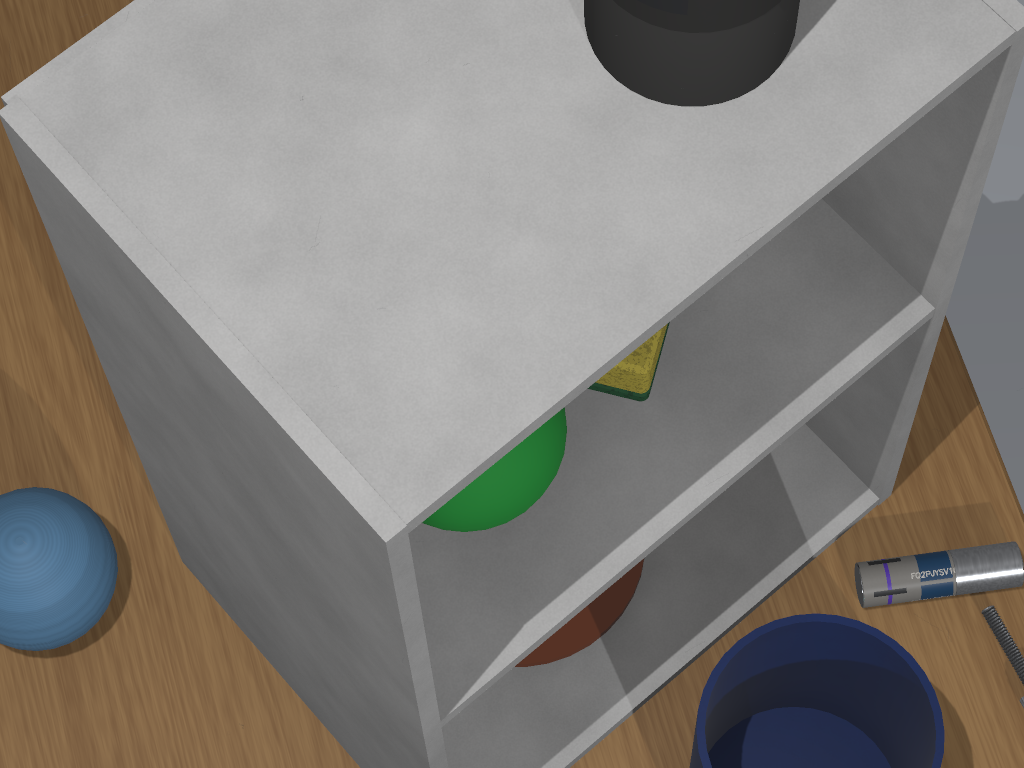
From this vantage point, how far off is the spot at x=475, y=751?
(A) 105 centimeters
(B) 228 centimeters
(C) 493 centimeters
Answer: A
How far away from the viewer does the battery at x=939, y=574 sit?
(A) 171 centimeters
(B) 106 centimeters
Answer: B
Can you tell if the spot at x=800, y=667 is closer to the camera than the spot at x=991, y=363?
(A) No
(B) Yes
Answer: B
